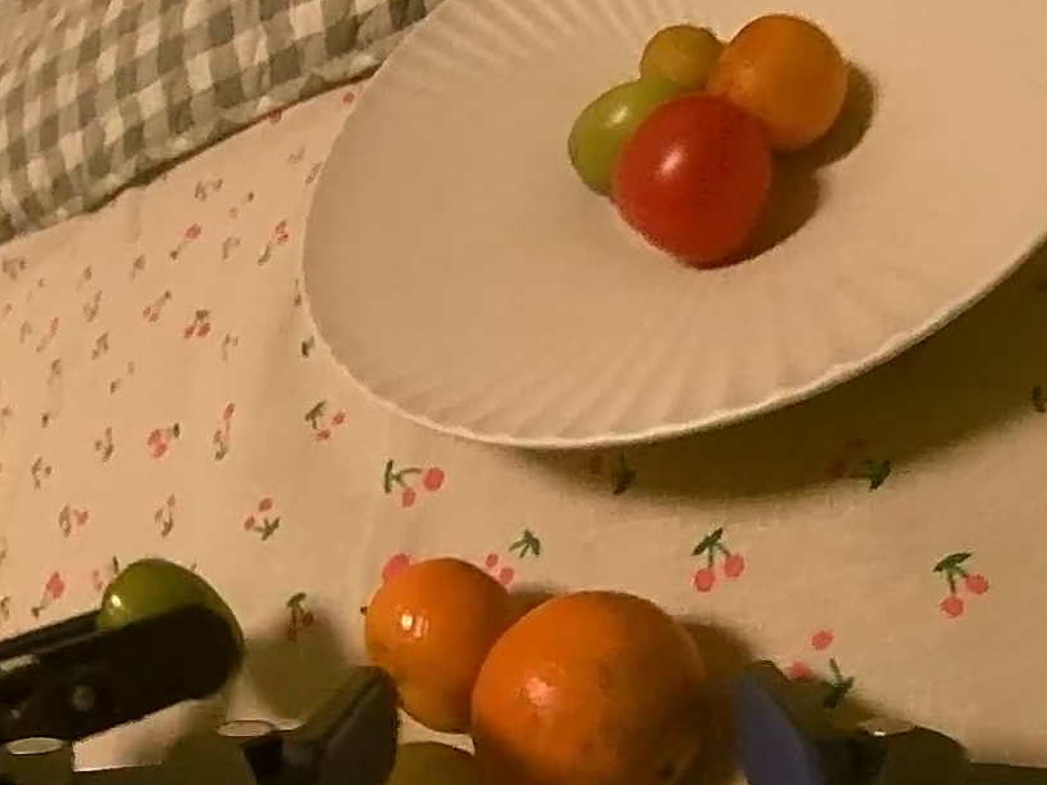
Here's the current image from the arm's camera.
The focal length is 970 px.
Which is it in the photo: is the plate @ (476, 286) to the left or to the right of the small orange fruit @ (784, 71)?

left

When the plate @ (476, 286) is moved to the red tomato @ (691, 182), does it go right or left in the photo?

right

Does the red tomato @ (691, 182) measure over 7 cm across? Return a boolean.

false

The small orange fruit @ (784, 71) doesn't move. Which way, right or left, does the green fruit @ (613, 119) need to travel in the image to reach it?

right

